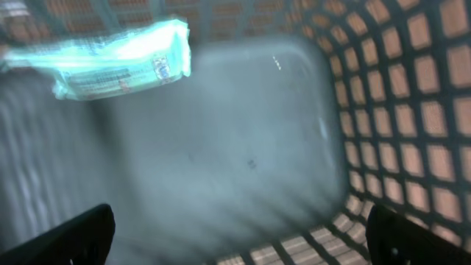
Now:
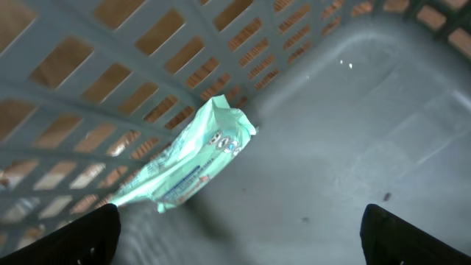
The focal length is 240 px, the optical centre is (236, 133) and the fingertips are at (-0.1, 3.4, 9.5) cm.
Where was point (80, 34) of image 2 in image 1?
out of view
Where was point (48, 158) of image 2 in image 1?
out of view
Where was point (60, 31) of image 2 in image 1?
out of view
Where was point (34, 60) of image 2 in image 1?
out of view
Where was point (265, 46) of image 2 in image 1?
[238, 10]
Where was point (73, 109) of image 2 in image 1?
out of view
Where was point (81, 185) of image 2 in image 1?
out of view
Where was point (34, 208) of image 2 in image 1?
out of view
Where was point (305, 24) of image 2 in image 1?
[270, 14]
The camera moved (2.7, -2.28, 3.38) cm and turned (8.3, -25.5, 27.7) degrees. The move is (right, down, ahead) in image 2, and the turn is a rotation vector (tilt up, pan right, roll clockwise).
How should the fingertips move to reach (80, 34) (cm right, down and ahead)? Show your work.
In image 1: out of view, so can't triangulate
Depth by eye ≈ 9.1 cm
Right of the camera = (x - centre x) * depth / focal length = (80 - 236) * 9.1 / 240 = -5.9 cm
Down from the camera = (y - centre y) * depth / focal length = (34 - 133) * 9.1 / 240 = -3.8 cm
From the fingertips = (right, down, depth) - fingertips = (-5.9, -3.8, 9.1) - (-0.1, 3.4, 9.5) = (-5.8, -7.2, -0.4) cm
Between the fingers? no
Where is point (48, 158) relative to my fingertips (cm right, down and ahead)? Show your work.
In image 1: out of view, so can't triangulate
Depth by eye ≈ 13.3 cm
Right of the camera ≈ -10.6 cm
Down from the camera ≈ 1.4 cm
From the fingertips = (right, down, depth) - fingertips = (-10.6, 1.4, 13.3) - (-0.1, 3.4, 9.5) = (-10.5, -2.0, 3.8) cm
Between the fingers? no
